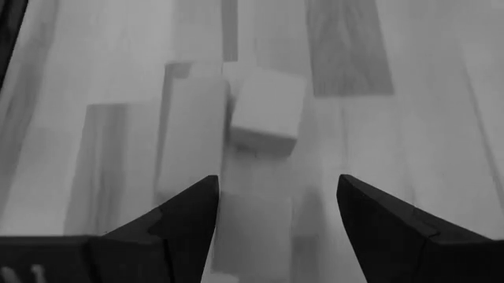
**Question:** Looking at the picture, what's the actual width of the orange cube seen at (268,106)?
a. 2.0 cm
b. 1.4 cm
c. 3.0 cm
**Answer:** c

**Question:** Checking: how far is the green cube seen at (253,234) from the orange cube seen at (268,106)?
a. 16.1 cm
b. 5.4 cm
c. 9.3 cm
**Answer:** b

